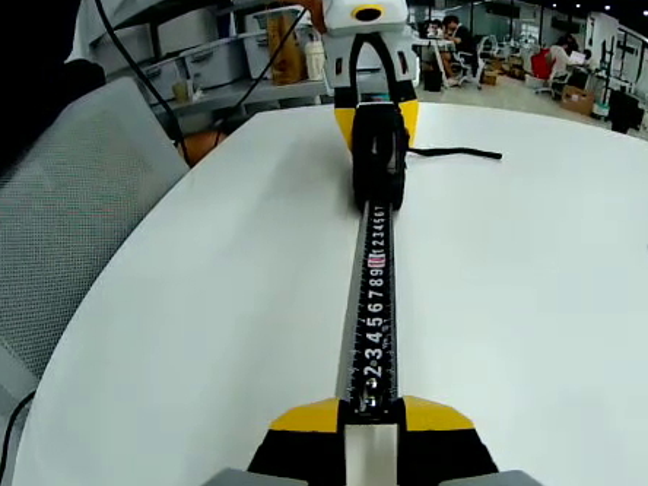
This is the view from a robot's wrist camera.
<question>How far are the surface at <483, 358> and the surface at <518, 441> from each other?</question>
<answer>About 0.054 metres apart.</answer>
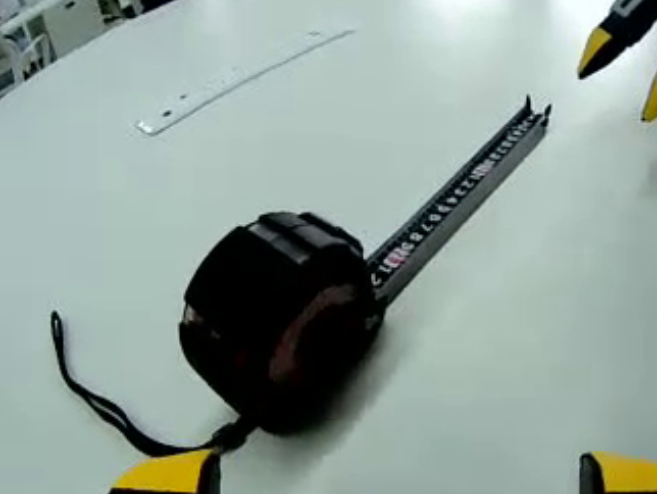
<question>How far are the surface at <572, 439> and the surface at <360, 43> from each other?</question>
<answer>About 0.475 metres apart.</answer>
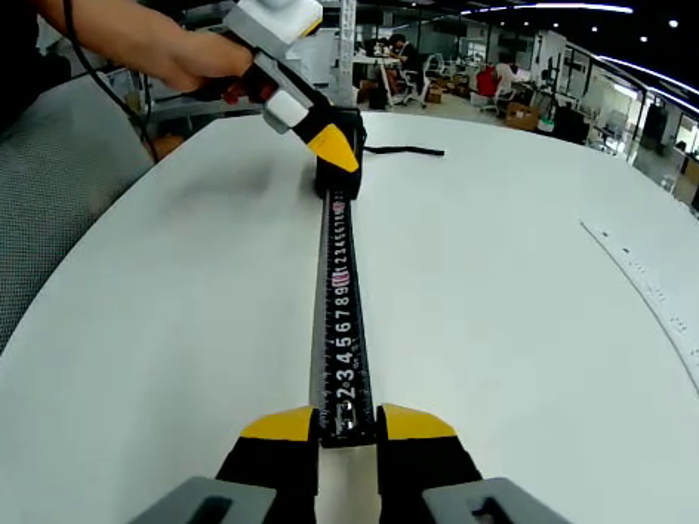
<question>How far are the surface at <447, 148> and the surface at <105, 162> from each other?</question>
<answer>About 0.506 metres apart.</answer>
